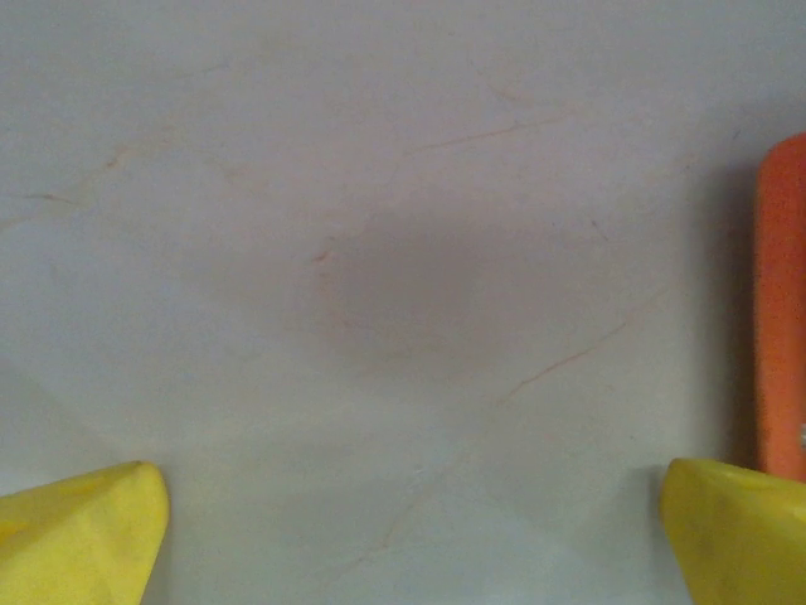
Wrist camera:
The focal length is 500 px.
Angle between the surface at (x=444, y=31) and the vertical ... 90 deg
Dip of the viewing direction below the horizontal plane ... 86 deg
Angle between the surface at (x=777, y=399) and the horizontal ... 24 deg
